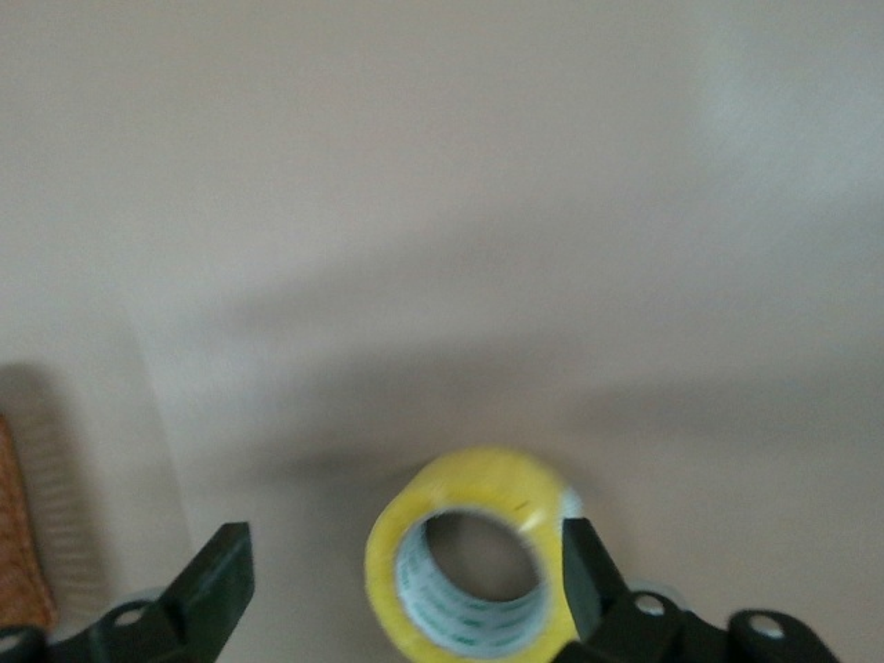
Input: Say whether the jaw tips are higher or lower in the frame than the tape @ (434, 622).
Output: Higher
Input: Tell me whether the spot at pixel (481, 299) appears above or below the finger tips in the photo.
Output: Above
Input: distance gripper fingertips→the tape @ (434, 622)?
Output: Roughly 160 mm
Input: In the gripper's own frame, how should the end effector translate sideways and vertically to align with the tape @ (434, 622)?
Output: Right by 6 mm / down by 112 mm
